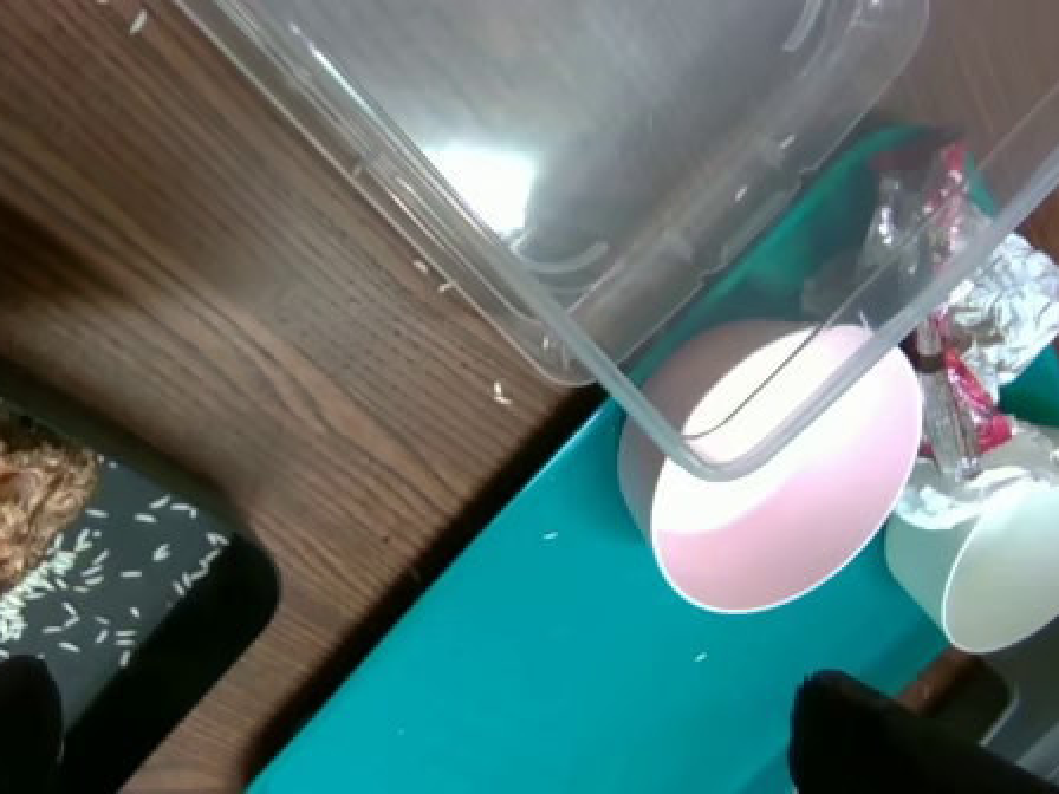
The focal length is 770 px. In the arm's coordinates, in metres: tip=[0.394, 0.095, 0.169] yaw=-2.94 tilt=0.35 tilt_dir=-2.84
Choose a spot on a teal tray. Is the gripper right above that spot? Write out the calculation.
Teal tray: pixel (554, 719)
Spot straight below the gripper: (241, 322)
Gap right in the picture ≈ 0.130 m
Gap up in the picture ≈ -0.210 m
Picture right, in the arm's axes = (cos(yaw), sin(yaw)) = (cos(-2.94), sin(-2.94)) = (-0.980, -0.200)
Picture up, in the arm's axes = (-sin(yaw), cos(yaw)) = (0.200, -0.980)
Move = gap right · picture right + gap up · picture up = 0.130 · (-0.980, -0.200) + (-0.210) · (0.200, -0.980) = (-0.169, 0.180) m
Target = tip + move = (0.394, 0.095) + (-0.169, 0.180) = (0.225, 0.275) m
Distance to move = √((-0.169)² + 0.180²) = 0.247 m
Lined up (within 0.02 m)? 0.247 ≥ 0.02, so no
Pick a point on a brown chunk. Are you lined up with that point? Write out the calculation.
Brown chunk: pixel (8, 495)
Spot straight below the gripper: (241, 322)
Gap right in the picture ≈ -0.072 m
Gap up in the picture ≈ -0.037 m
Picture right, in the arm's axes = (cos(yaw), sin(yaw)) = (cos(-2.94), sin(-2.94)) = (-0.980, -0.200)
Picture up, in the arm's axes = (-sin(yaw), cos(yaw)) = (0.200, -0.980)
Move = gap right · picture right + gap up · picture up = -0.072 · (-0.980, -0.200) + (-0.037) · (0.200, -0.980) = (0.063, 0.051) m
Target = tip + move = (0.394, 0.095) + (0.063, 0.051) = (0.457, 0.146) m
Distance to move = √(0.063² + 0.051²) = 0.081 m
Lined up (within 0.02 m)? 0.081 ≥ 0.02, so no
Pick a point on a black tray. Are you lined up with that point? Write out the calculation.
Black tray: pixel (206, 615)
Spot straight below the gripper: (241, 322)
Gap right in the picture ≈ -0.023 m
Gap up in the picture ≈ -0.101 m
Picture right, in the arm's axes = (cos(yaw), sin(yaw)) = (cos(-2.94), sin(-2.94)) = (-0.980, -0.200)
Picture up, in the arm's axes = (-sin(yaw), cos(yaw)) = (0.200, -0.980)
Move = gap right · picture right + gap up · picture up = -0.023 · (-0.980, -0.200) + (-0.101) · (0.200, -0.980) = (0.002, 0.104) m
Target = tip + move = (0.394, 0.095) + (0.002, 0.104) = (0.396, 0.199) m
Distance to move = √(0.002² + 0.104²) = 0.104 m
Lined up (within 0.02 m)? 0.104 ≥ 0.02, so no
